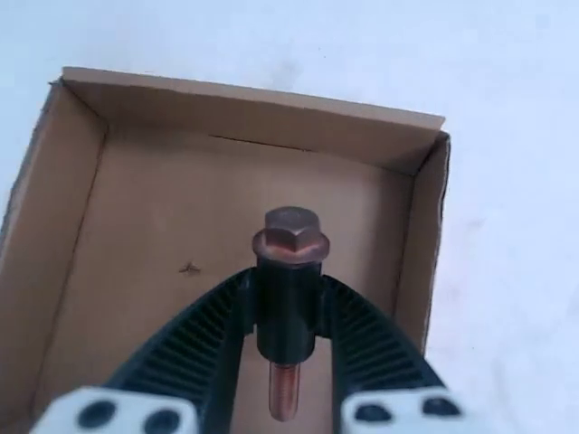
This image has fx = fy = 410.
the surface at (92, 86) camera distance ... 16.3 centimeters
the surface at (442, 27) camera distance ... 19.7 centimeters
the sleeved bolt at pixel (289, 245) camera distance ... 11.0 centimeters
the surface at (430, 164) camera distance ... 16.8 centimeters
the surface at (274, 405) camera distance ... 14.1 centimeters
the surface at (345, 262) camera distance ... 18.1 centimeters
